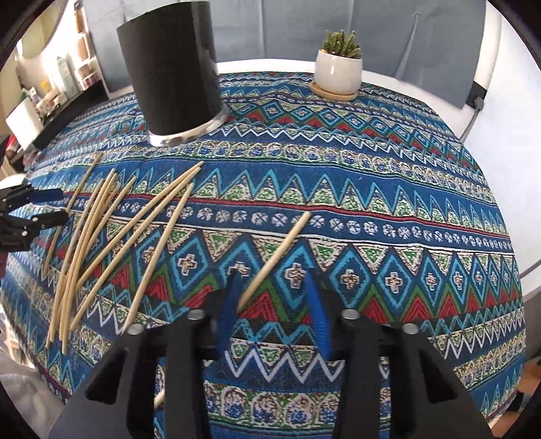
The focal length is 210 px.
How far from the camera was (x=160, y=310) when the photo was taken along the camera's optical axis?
116 mm

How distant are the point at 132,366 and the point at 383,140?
0.287 m

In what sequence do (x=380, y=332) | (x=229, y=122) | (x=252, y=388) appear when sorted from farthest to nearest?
1. (x=229, y=122)
2. (x=252, y=388)
3. (x=380, y=332)

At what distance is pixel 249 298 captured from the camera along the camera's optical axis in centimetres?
12.3

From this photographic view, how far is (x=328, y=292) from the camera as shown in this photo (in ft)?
0.306

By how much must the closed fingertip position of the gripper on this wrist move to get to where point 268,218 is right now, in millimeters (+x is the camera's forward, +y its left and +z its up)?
(24, 2, 41)

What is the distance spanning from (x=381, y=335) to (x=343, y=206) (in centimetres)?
11.0

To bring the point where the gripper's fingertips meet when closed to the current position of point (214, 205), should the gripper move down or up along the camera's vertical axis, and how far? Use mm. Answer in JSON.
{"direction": "up", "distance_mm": 51}

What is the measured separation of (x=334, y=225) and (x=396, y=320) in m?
0.084

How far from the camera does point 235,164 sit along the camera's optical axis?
18.6 centimetres

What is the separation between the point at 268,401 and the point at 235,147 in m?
0.216

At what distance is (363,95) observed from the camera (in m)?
0.292

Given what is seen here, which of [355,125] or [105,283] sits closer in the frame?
[105,283]

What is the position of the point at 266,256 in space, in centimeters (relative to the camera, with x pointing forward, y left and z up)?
(13.8, 0.2, -2.1)

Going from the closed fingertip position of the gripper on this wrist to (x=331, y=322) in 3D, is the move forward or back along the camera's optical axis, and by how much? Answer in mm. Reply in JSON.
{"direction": "back", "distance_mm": 55}

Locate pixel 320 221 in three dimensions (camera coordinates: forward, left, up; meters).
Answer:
(0.151, -0.038, 0.002)

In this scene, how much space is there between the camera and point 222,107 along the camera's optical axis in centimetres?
23.2

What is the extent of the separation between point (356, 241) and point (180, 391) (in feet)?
0.454

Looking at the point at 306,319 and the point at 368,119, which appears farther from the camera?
the point at 368,119

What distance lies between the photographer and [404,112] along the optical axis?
26.8 cm

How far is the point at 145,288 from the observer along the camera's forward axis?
0.124 metres

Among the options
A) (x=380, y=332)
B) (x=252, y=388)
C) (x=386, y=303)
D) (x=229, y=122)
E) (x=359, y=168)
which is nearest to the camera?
(x=380, y=332)

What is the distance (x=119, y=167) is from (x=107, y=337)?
19.0 centimetres

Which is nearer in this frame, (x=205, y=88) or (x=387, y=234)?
(x=387, y=234)

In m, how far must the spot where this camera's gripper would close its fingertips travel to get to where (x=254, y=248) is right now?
0.026

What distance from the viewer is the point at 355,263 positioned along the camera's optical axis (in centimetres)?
13.3

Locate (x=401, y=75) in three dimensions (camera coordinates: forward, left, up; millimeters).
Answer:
(348, -339, 384)
